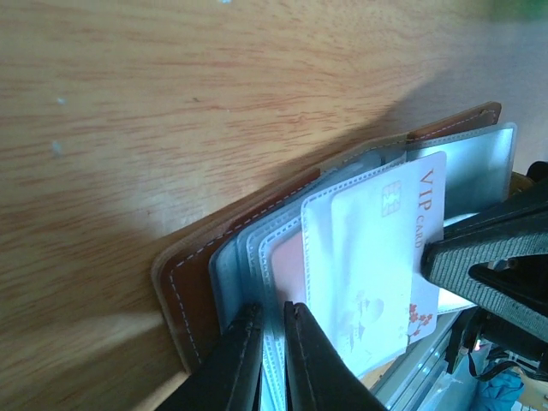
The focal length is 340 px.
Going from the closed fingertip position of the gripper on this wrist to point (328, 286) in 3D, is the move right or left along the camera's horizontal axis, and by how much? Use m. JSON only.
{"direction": "right", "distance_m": 0.017}

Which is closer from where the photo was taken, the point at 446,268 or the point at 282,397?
the point at 282,397

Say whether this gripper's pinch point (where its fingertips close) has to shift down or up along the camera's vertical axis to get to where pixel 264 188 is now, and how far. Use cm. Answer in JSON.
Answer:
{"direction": "up", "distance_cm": 3.8}

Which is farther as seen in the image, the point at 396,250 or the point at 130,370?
the point at 396,250

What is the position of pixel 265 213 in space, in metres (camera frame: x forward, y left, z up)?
(0.090, 0.001, -0.003)

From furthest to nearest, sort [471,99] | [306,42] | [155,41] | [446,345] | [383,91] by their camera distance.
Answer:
[446,345]
[471,99]
[383,91]
[306,42]
[155,41]

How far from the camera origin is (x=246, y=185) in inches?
3.41

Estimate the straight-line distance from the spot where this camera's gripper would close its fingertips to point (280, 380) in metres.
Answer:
0.020

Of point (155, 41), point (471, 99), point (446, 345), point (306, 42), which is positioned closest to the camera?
point (155, 41)

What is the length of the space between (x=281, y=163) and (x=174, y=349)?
5.6 centimetres

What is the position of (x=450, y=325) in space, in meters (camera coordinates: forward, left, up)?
(0.338, -0.183, -0.125)

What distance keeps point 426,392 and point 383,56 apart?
1.102 feet

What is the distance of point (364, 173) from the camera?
0.345 ft

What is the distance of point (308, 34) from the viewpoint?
88 millimetres

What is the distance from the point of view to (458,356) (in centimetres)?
35.7

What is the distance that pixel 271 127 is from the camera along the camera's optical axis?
8.7 cm

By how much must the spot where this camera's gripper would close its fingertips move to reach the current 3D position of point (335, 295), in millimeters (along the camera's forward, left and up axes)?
(15, -20, 3)

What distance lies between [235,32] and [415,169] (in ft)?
0.245

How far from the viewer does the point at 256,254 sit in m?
0.082

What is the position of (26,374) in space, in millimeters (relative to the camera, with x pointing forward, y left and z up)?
(61, 45, -31)

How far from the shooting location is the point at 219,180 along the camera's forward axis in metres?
0.080

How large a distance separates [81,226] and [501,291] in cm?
14.0

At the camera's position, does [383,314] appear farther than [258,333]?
Yes

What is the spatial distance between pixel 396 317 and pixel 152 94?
4.87 inches

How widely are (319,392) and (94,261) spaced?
0.047 m

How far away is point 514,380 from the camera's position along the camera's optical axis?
0.673 meters

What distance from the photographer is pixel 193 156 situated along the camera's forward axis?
0.073 metres
